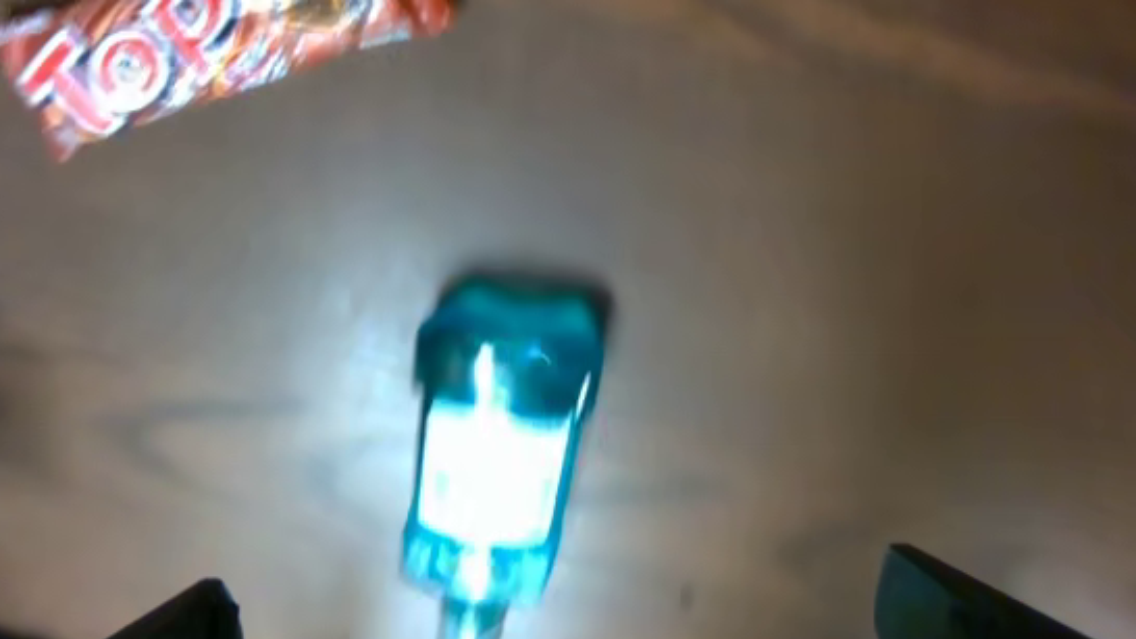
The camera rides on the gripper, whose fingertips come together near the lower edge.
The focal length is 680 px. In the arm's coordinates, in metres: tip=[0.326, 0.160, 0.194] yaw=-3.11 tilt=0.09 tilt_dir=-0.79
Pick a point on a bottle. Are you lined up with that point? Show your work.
Bottle: at (510, 340)
Where the gripper would land: (566, 283)
Error right in the picture ≈ -0.021 m
Error up in the picture ≈ -0.018 m
Picture right, in the arm's axes = (cos(yaw), sin(yaw)) = (cos(-3.11), sin(-3.11)) = (-1.000, -0.032)
Picture up, in the arm's axes = (-sin(yaw), cos(yaw)) = (0.032, -1.000)
Move = error right × picture right + error up × picture up = -0.021 × (-1.000, -0.032) + (-0.018) × (0.032, -1.000) = (0.020, 0.019) m
Goal = tip + move = (0.326, 0.160) + (0.020, 0.019) = (0.346, 0.179) m
Length of the move = √(0.020² + 0.019²) = 0.028 m
Lined up (within 0.02 m)? 0.028 ≥ 0.02, so no
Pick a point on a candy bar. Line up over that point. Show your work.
Candy bar: at (113, 61)
Where the gripper would land: (566, 283)
Error right in the picture ≈ -0.164 m
Error up in the picture ≈ 0.084 m
Picture right, in the arm's axes = (cos(yaw), sin(yaw)) = (cos(-3.11), sin(-3.11)) = (-1.000, -0.032)
Picture up, in the arm's axes = (-sin(yaw), cos(yaw)) = (0.032, -1.000)
Move = error right × picture right + error up × picture up = -0.164 × (-1.000, -0.032) + 0.084 × (0.032, -1.000) = (0.167, -0.079) m
Goal = tip + move = (0.326, 0.160) + (0.167, -0.079) = (0.493, 0.081) m
Length of the move = √(0.167² + (-0.079)²) = 0.185 m
Lined up before moving (within 0.02 m)? 0.185 ≥ 0.02, so no
